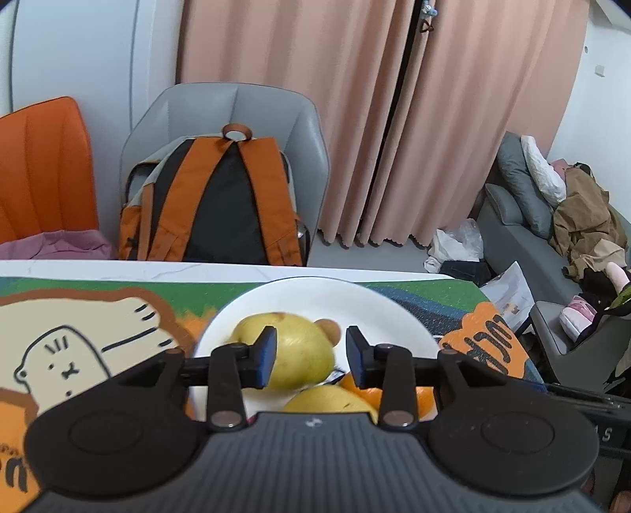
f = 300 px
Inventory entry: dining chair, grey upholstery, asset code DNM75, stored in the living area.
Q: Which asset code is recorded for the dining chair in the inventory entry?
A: The recorded asset code is DNM75.
Q: The plate located at <378, 304> is how far from the camera in centimeters?
A: 27.4
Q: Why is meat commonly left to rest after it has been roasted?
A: Resting allows the juices to redistribute, so that the meat stays moist when it is carved.
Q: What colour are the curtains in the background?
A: The curtains are pink.
Q: Depth check: is the cluttered sofa located at <552, 220> in front of the orange-and-black backpack located at <221, 205> from the camera's point of view?
A: no
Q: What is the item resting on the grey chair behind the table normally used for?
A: Carrying personal belongings
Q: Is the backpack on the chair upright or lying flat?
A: The backpack is upright against the back of the chair.
